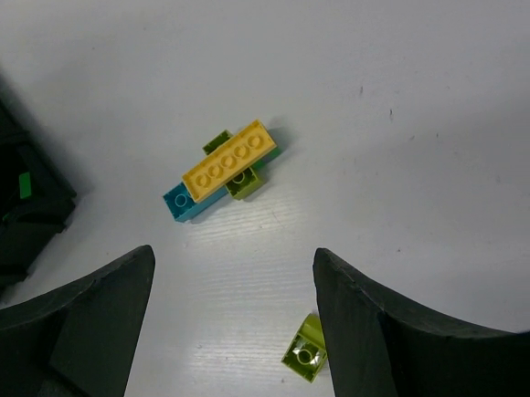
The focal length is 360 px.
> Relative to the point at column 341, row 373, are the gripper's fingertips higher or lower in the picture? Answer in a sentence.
The gripper's fingertips are higher in the picture.
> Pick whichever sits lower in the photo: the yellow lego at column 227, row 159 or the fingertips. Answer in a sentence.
The fingertips are lower in the photo.
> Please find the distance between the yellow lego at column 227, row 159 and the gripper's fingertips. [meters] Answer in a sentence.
The Euclidean distance from the gripper fingertips to the yellow lego at column 227, row 159 is 0.212 meters.
